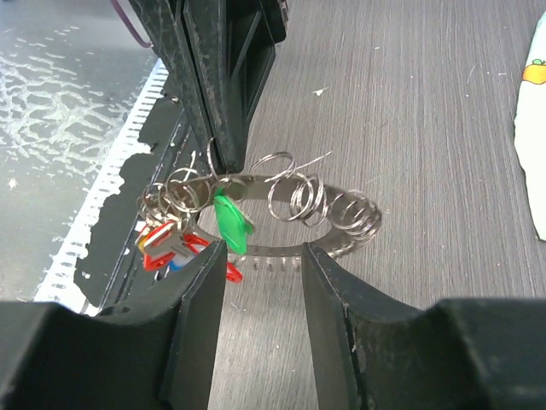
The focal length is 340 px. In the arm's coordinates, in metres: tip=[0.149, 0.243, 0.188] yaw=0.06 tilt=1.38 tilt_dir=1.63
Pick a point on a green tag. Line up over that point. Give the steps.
Green tag: pixel (234, 225)
Where the gripper would land: (264, 323)
Gap right in the image ≈ -0.014 m
Gap up in the image ≈ 0.016 m
Image right, in the arm's axes = (cos(yaw), sin(yaw)) = (cos(0.06), sin(0.06)) = (0.998, 0.060)
Image up, in the arm's axes = (-sin(yaw), cos(yaw)) = (-0.060, 0.998)
Move = gap right · image right + gap up · image up = -0.014 · (0.998, 0.060) + 0.016 · (-0.060, 0.998) = (-0.015, 0.015) m
Target = tip + move = (0.149, 0.243) + (-0.015, 0.015) = (0.134, 0.258) m
Distance to move = √((-0.015)² + 0.015²) = 0.021 m
Already lined up (within 0.02 m)? 0.021 ≥ 0.02, so no
